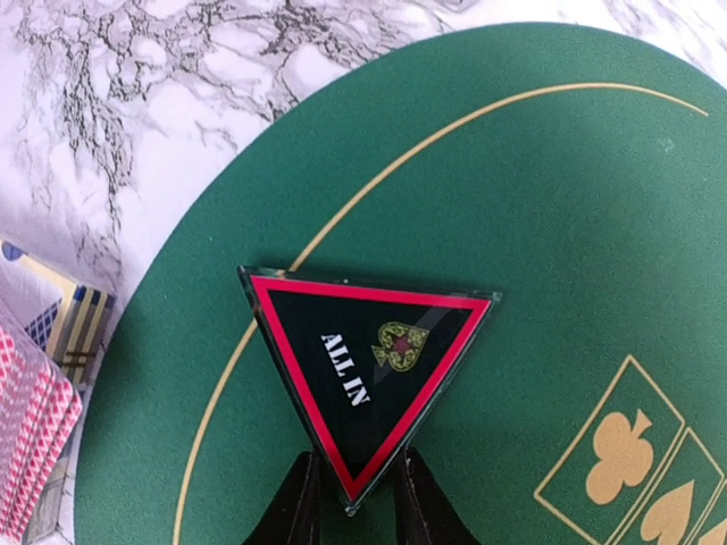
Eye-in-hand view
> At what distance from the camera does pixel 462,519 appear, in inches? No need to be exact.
4 in or so.
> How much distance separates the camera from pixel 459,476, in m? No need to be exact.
0.10 m from the camera.
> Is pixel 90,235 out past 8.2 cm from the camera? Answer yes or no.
Yes
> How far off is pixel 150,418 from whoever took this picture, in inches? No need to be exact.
Depth: 4 in.
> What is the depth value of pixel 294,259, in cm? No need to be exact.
Close to 11 cm.
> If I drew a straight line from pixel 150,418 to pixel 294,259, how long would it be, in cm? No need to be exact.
I get 6 cm.
